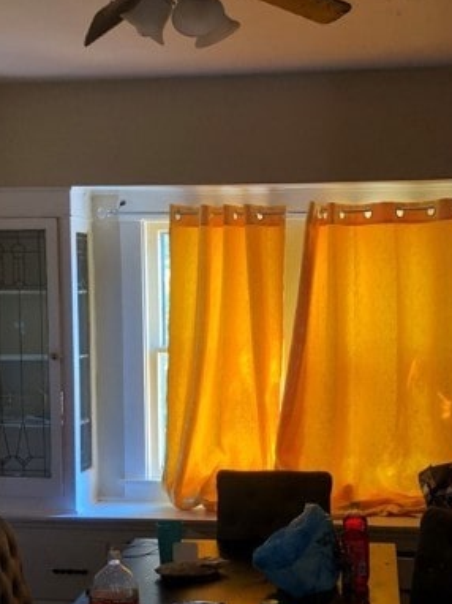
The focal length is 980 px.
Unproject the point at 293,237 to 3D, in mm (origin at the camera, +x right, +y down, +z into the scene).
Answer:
(319, -301, 4629)

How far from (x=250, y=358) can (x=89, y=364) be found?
793mm

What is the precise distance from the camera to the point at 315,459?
14.6 feet

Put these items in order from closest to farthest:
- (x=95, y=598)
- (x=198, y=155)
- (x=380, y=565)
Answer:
(x=95, y=598)
(x=380, y=565)
(x=198, y=155)

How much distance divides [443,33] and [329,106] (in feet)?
2.43

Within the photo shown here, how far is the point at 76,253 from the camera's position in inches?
178

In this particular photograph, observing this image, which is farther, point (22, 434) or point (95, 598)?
point (22, 434)

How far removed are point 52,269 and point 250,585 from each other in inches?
81.0

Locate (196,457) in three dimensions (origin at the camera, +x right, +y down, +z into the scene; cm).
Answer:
(-14, 73, 457)

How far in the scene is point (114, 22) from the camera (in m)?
2.37

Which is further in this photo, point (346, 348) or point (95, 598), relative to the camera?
point (346, 348)

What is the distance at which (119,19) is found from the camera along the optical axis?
7.74ft

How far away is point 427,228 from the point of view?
4.38 meters

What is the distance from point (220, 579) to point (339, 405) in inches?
65.2

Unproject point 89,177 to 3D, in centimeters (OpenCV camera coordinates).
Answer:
(-61, -55, 442)

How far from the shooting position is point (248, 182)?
4.30 metres

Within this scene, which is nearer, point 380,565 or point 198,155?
point 380,565

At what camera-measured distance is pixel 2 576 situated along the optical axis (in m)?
2.59

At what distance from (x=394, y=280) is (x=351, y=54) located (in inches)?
41.6

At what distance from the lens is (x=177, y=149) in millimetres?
4349

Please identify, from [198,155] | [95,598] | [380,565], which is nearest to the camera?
[95,598]

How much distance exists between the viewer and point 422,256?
14.4ft

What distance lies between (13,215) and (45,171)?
0.81ft
